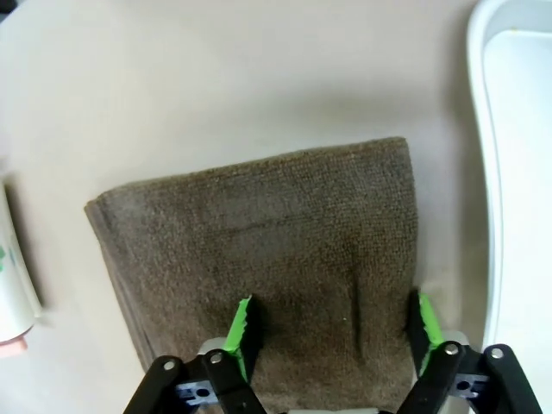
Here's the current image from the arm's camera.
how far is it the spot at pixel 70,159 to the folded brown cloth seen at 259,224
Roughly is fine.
12 cm
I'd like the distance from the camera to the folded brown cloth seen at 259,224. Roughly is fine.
14 cm
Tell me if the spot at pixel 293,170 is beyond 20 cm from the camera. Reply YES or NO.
NO
